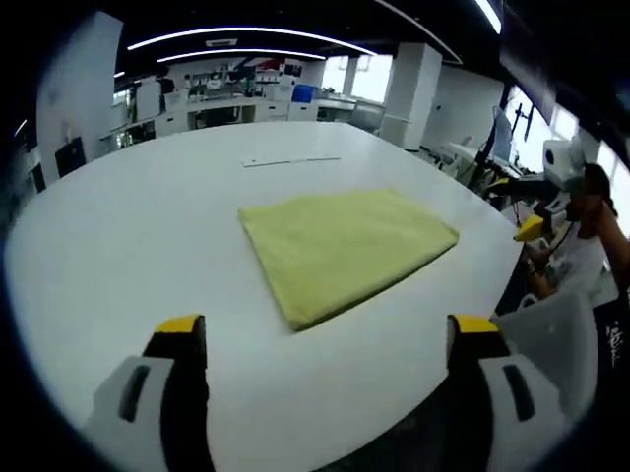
Q1. Locate a thin pale strip and estimate the distance from the camera (meters).
A1. (290, 161), 0.553 m

Q2. From the camera's point of view, which is nearer: the spot at (286, 379) or the spot at (374, 68)?
A2. The spot at (286, 379)

Q3. Measure the straight-line distance from the spot at (330, 93) to the spot at (428, 145).
A3. 3.007 m

